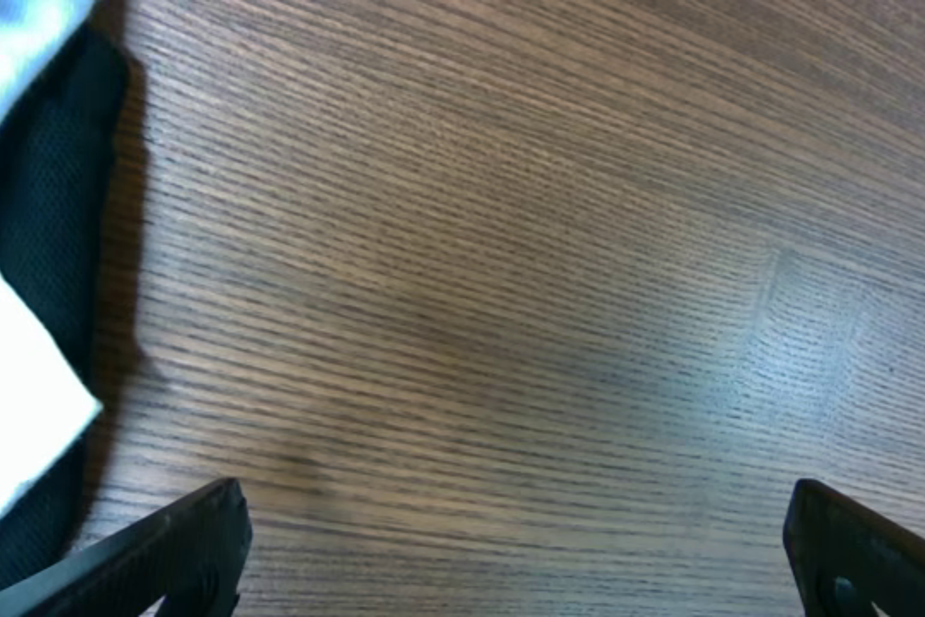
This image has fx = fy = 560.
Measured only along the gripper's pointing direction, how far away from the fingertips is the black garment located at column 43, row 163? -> For the fingertips to be even with the black garment, the arm must advance 20 mm.
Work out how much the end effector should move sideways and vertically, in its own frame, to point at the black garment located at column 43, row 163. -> To line the gripper up with the black garment located at column 43, row 163 in its own frame, it should move 77 mm to the left and 54 mm up.
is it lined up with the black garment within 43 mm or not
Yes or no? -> No.
